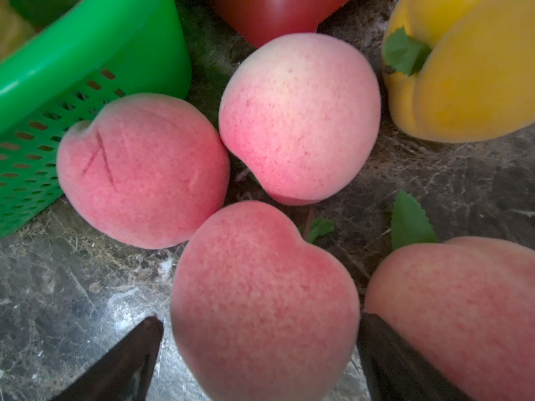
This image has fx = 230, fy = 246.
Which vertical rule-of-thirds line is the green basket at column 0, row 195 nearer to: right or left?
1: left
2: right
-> 1
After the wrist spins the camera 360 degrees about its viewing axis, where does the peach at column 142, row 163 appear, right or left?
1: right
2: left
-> 2
